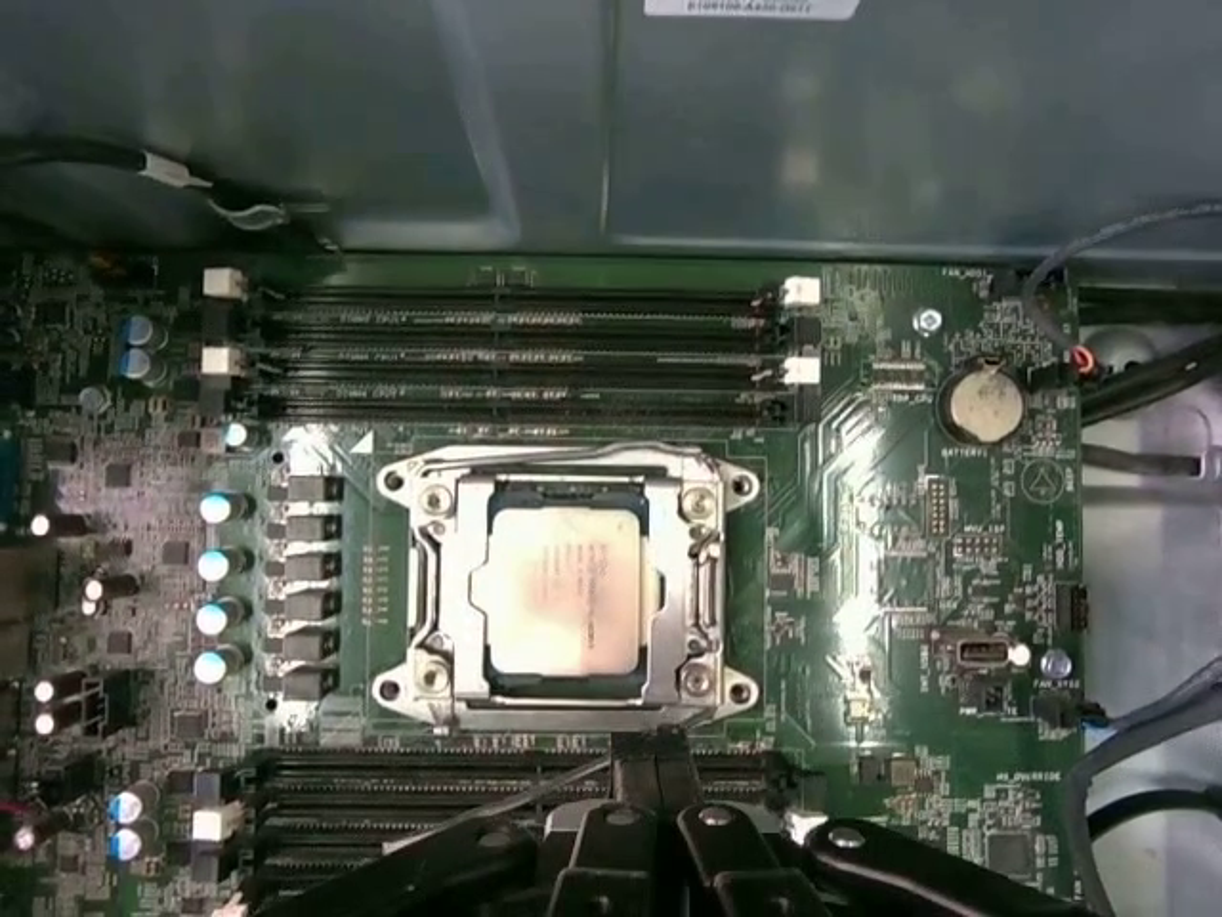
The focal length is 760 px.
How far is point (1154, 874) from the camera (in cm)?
21.8
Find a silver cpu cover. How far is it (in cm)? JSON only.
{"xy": [438, 572], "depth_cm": 19.9}
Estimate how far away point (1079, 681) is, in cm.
20.7
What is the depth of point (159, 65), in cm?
12.9
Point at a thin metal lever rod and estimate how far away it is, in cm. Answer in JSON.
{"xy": [543, 788], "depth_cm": 19.5}
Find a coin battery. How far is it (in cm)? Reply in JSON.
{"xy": [984, 402], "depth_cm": 20.4}
